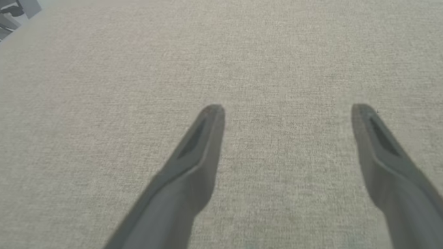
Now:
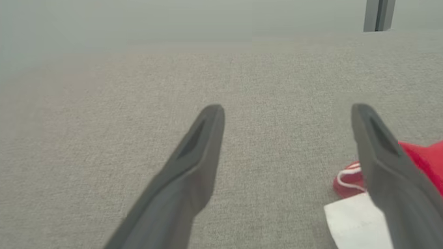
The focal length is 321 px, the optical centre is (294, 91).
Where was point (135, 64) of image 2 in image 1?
out of view
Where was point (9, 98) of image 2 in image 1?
[83, 2]
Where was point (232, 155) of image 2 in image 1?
[305, 62]
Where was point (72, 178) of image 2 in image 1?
[152, 68]
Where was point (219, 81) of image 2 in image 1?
out of view
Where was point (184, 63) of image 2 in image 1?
out of view
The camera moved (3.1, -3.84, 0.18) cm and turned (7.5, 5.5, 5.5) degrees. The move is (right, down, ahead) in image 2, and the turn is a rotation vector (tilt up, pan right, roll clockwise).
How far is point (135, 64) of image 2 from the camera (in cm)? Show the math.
Same point in image 1: out of view, so can't triangulate
Depth ≈ 38.0 cm
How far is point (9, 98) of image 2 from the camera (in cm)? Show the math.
Same point in image 1: (83, 2)
Lens distortion: too large to triangulate
Depth ≈ 33.4 cm
